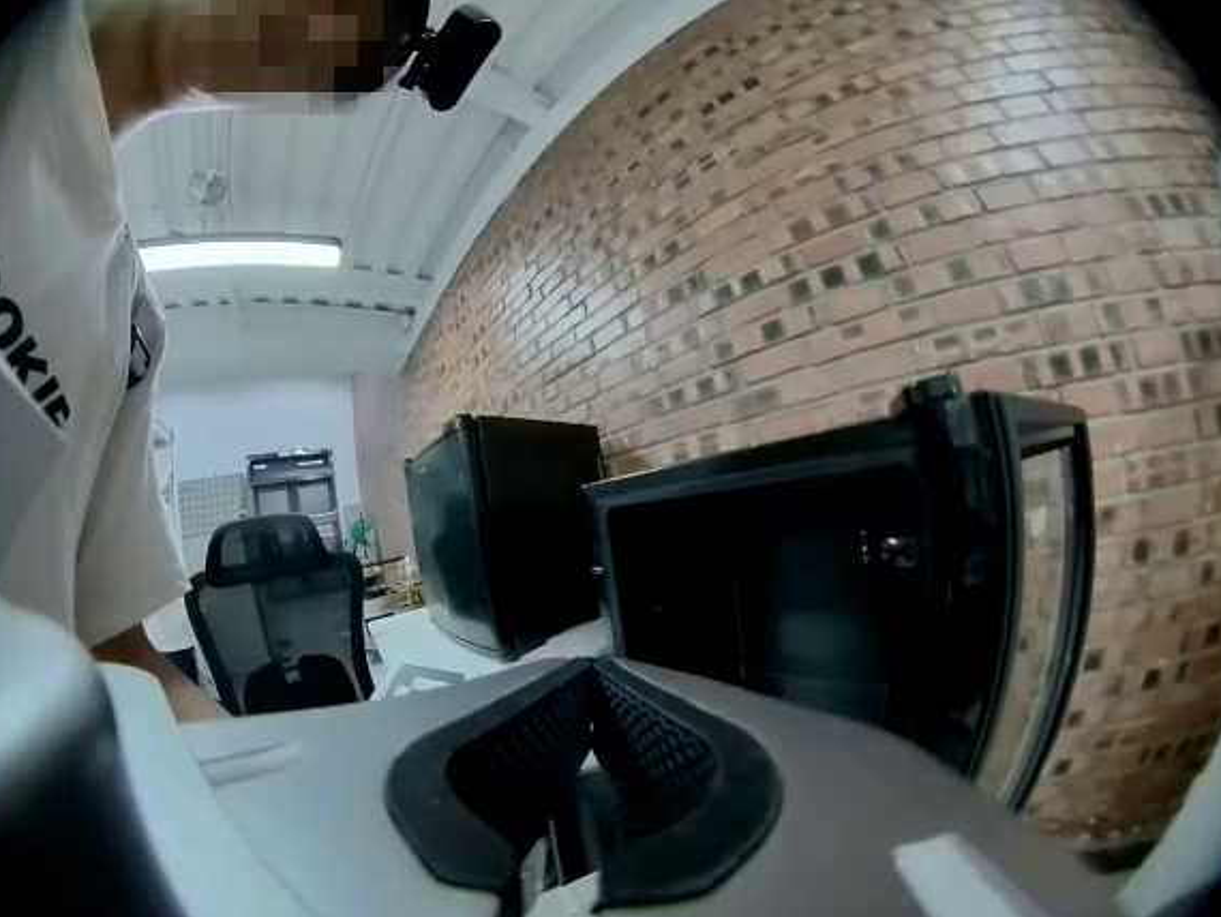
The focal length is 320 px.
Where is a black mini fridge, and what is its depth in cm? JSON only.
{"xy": [498, 523], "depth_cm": 57.6}
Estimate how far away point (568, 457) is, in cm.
72.6
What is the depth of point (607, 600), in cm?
39.2
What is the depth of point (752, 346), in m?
0.54
